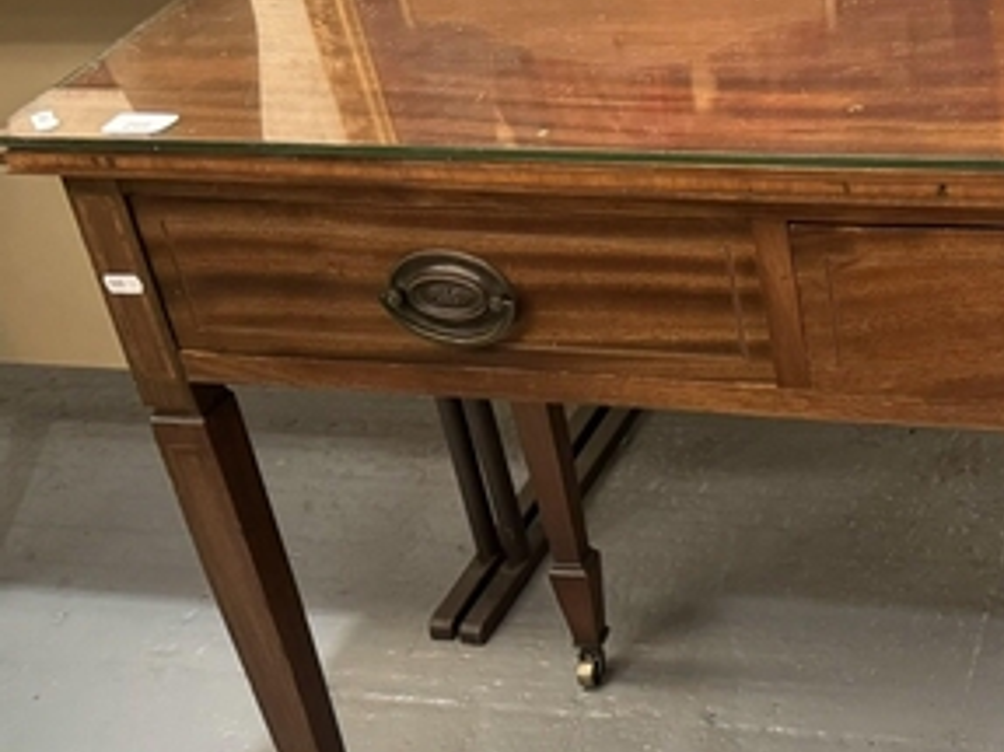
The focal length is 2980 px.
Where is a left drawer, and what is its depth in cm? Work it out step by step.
Position in the image: (463, 285)
Edge pixels: (155, 264), (764, 306)
Apparent size = sqrt((764 - 155)^2 + (306 - 264)^2) = 610 px
Real size: about 41.1 cm
Depth = focal length * real size / apparent size = 2980 * 41.1 / 610 = 200.8 cm
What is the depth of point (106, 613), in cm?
304.1
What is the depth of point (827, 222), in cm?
190.6
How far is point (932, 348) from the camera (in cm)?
194.6
